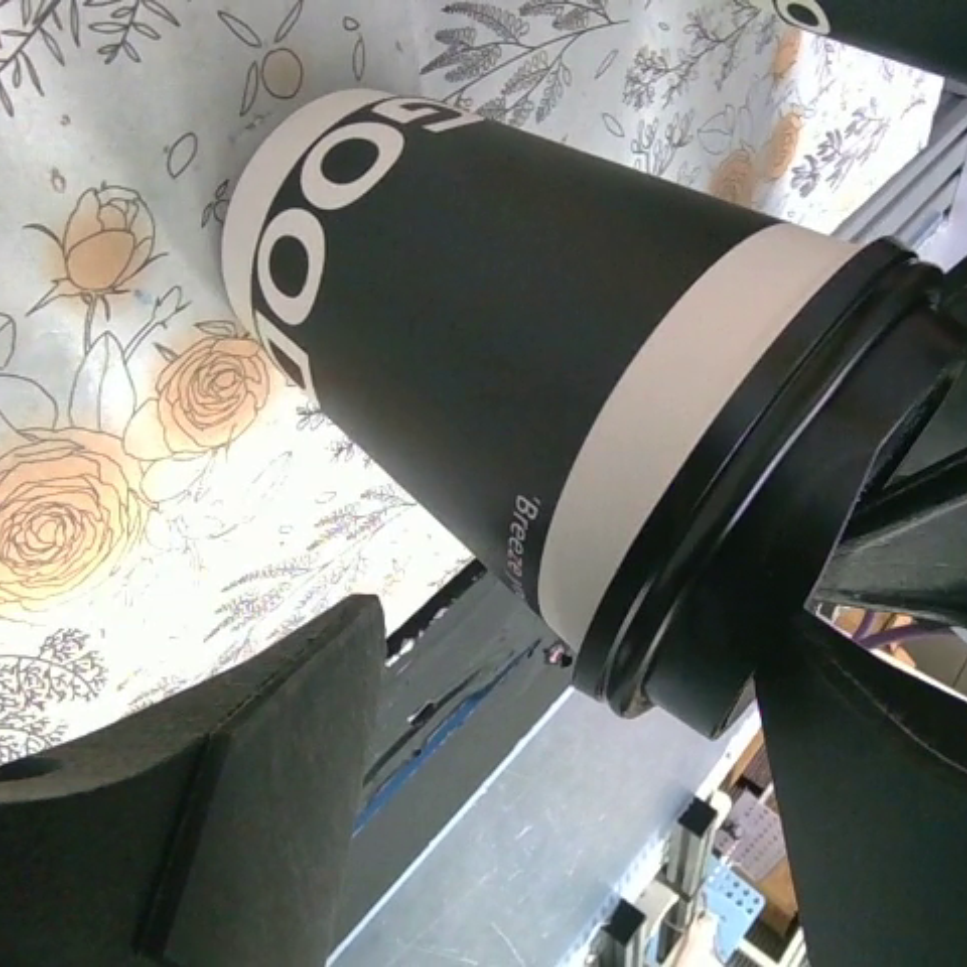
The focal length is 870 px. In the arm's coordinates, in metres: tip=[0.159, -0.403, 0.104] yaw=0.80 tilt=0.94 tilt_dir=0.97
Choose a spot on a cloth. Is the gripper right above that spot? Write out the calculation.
Cloth: at (53, 504)
Going straight down, the gripper lands at: (236, 407)
Gap right in the picture ≈ -0.041 m
Gap up in the picture ≈ 0.001 m
Picture right, in the arm's axes = (cos(yaw), sin(yaw)) = (cos(0.80), sin(0.80)) = (0.697, 0.717)
Picture up, in the arm's axes = (-sin(yaw), cos(yaw)) = (-0.717, 0.697)
Move = gap right * picture right + gap up * picture up = -0.041 * (0.697, 0.717) + 0.001 * (-0.717, 0.697) = (-0.029, -0.029) m
Goal = tip + move = (0.159, -0.403) + (-0.029, -0.029) = (0.130, -0.432) m
Length of the move = sqrt((-0.029)^2 + (-0.029)^2) = 0.041 m
Lined up (within 0.02 m)? 0.041 >= 0.02, so no
